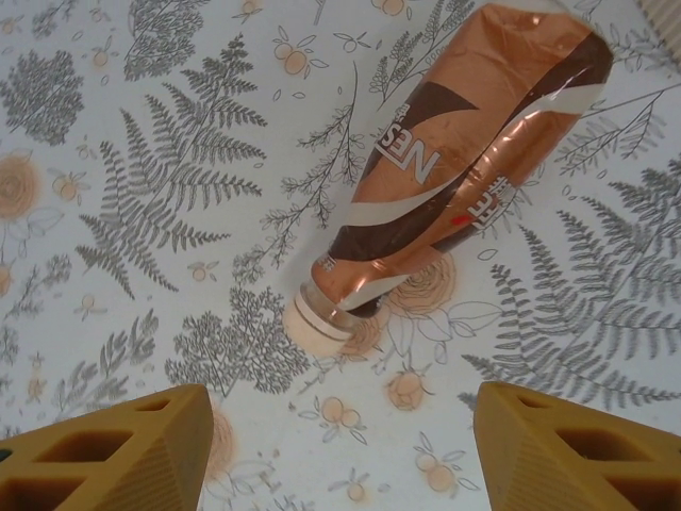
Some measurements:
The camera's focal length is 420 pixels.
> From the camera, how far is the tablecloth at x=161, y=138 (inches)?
Roughly 9.4 in.
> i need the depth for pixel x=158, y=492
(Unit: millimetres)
Pixel x=158, y=492 sits about 70 mm away.
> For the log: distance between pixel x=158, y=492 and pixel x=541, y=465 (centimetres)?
My estimate is 6.3 cm.
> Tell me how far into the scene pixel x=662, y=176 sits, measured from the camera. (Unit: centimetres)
I'd estimate 18.7 cm.
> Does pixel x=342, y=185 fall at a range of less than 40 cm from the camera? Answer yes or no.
yes
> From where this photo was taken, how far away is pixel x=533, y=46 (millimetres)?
The depth is 141 mm.
